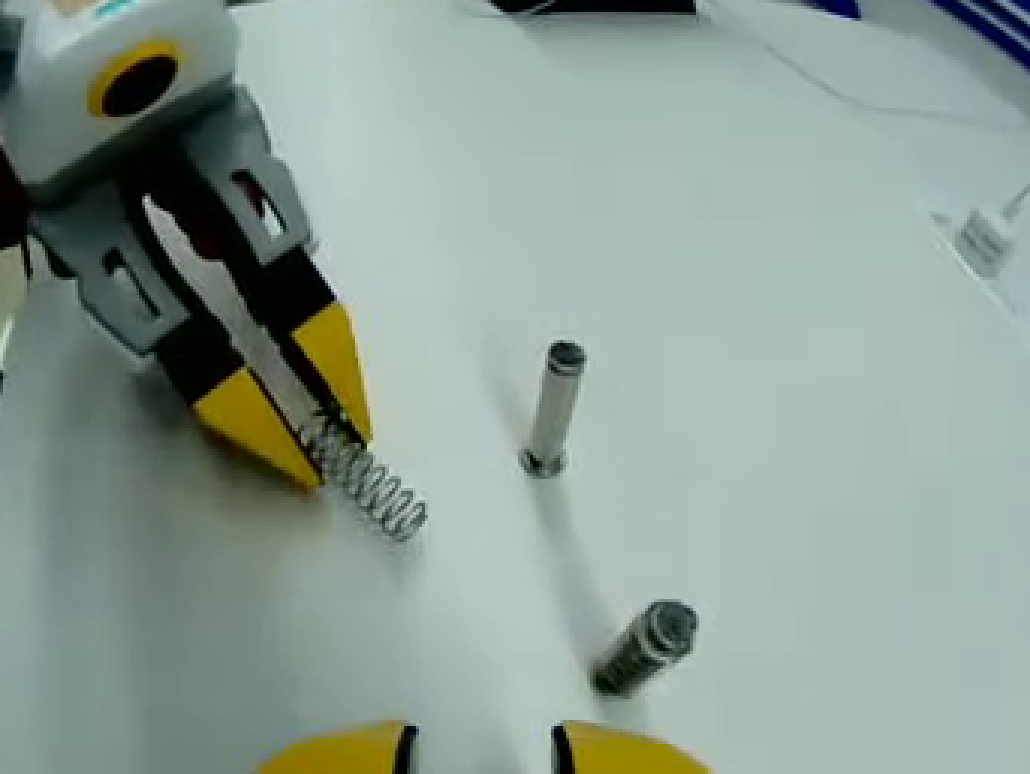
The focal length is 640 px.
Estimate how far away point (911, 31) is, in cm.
160.7
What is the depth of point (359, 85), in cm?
39.0
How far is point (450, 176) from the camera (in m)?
0.327
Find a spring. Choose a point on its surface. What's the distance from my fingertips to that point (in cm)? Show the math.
Where the fingertips would meet: at (504, 720), depth ≈ 12.5 cm
Spring: at (350, 468), depth ≈ 20.5 cm
Ahead = object depth - fingertip depth = 20.5 - 12.5 = 8.0 cm
Right of the fingertips ≈ -4.8 cm
Down from the fingertips ≈ -4.9 cm
Total distance = √(ahead² + right² + down²) = √(8.0² + (-4.8)² + (-4.9)²) = 10.5 cm
